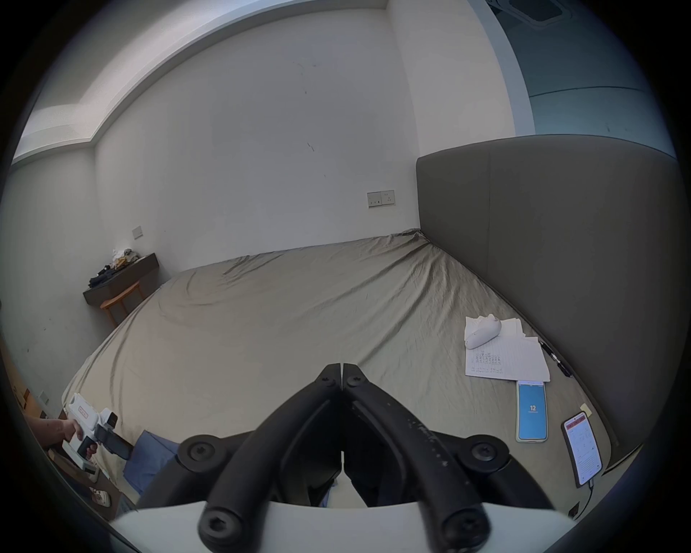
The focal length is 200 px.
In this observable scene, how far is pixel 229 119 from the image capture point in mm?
964

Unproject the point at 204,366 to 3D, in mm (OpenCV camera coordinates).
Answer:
(-415, 264, 472)

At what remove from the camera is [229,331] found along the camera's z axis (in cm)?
61.9

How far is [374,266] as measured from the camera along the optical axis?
922 mm

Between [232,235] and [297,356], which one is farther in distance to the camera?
[232,235]

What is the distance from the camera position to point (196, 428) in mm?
292

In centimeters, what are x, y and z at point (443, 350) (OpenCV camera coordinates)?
(23.9, 17.8, 44.1)

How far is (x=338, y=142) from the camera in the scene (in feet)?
3.567

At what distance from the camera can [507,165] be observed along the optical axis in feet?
1.267

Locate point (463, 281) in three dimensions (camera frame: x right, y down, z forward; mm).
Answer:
(442, 18, 690)

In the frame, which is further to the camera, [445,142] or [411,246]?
[411,246]

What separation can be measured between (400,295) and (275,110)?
132.6cm

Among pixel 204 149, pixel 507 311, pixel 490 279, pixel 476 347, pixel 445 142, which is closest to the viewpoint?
pixel 476 347

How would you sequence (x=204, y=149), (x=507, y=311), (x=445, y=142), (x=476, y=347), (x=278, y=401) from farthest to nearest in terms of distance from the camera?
(x=204, y=149) → (x=445, y=142) → (x=507, y=311) → (x=476, y=347) → (x=278, y=401)

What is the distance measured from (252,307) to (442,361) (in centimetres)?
67.8

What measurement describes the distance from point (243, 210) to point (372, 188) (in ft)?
2.910

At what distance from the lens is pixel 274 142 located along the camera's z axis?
107.1cm

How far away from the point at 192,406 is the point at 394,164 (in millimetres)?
1483

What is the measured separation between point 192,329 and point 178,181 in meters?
1.245

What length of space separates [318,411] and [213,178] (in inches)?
62.86

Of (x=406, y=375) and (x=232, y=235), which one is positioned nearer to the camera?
(x=406, y=375)

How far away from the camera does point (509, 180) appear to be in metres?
0.400

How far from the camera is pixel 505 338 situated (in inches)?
16.11
